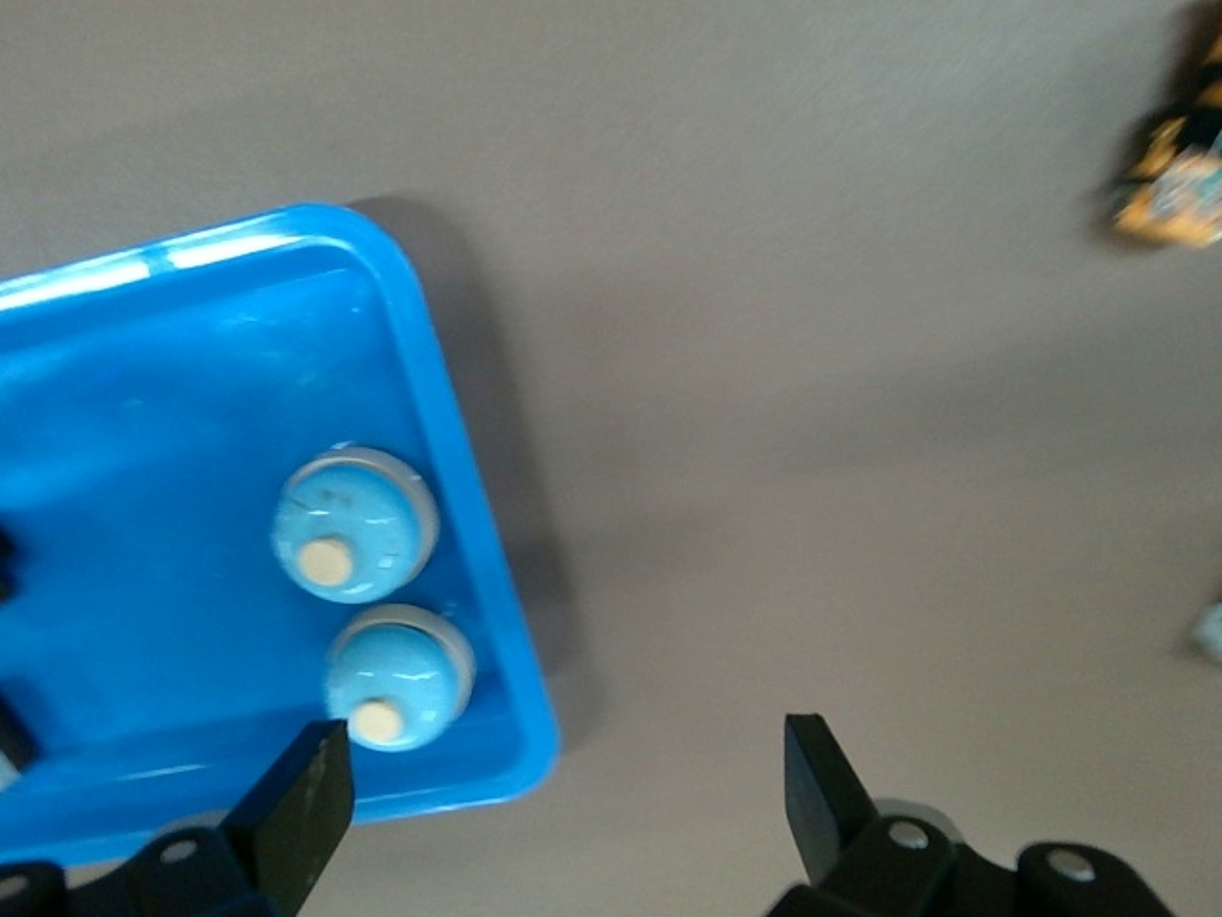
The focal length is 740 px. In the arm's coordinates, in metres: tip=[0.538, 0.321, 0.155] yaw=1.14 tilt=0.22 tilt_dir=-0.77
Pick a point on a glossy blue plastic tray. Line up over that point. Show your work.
Glossy blue plastic tray: at (180, 371)
Spot straight below the gripper: (613, 484)
Error right in the image ≈ -0.178 m
Error up in the image ≈ 0.049 m
Image right, in the arm's axes = (cos(yaw), sin(yaw)) = (cos(1.14), sin(1.14)) = (0.418, 0.909)
Image up, in the arm's axes = (-sin(yaw), cos(yaw)) = (-0.909, 0.418)
Move = error right × image right + error up × image up = -0.178 × (0.418, 0.909) + 0.049 × (-0.909, 0.418) = (-0.119, -0.141) m
New position = tip + move = (0.538, 0.321) + (-0.119, -0.141) = (0.419, 0.180) m
Length of the move = √((-0.119)² + (-0.141)²) = 0.185 m
Lined up before the move (within 0.02 m)? 0.185 ≥ 0.02, so no
